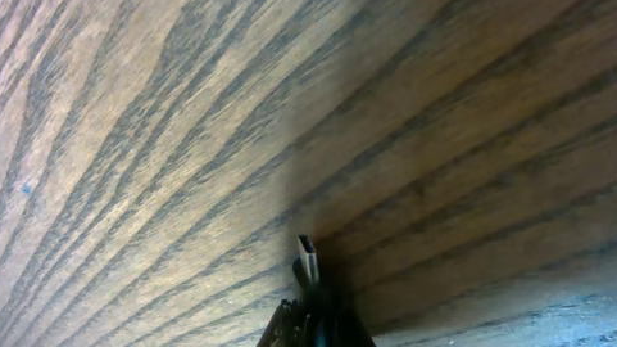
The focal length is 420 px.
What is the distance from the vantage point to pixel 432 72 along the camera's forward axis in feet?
0.219

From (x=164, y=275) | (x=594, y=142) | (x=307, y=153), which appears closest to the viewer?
(x=594, y=142)

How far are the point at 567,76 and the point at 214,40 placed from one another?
0.062 meters

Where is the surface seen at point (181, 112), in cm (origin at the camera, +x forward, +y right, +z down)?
(9.4, -2.8, -1.4)

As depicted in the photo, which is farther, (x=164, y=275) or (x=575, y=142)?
(x=164, y=275)

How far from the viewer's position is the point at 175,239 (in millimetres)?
114

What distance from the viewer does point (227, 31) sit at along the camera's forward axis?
0.265 ft

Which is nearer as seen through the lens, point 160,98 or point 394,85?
point 394,85

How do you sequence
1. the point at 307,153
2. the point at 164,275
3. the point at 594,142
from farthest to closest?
the point at 164,275
the point at 307,153
the point at 594,142

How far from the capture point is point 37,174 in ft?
0.426

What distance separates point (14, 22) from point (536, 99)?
12.0cm

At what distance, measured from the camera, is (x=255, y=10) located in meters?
0.077

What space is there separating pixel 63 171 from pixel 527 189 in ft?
0.398

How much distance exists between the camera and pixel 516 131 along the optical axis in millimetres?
65

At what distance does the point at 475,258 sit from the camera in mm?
77

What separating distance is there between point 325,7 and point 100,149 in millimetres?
74

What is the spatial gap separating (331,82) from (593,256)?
0.054 metres

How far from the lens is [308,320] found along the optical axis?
83mm

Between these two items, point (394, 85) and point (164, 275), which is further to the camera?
point (164, 275)

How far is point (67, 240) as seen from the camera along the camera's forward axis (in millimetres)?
138

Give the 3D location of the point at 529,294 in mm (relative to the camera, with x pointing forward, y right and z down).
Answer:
(75, 41, 23)

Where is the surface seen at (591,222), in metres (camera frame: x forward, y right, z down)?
(0.065, 0.046, 0.008)

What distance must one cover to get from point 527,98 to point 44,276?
16.8 cm
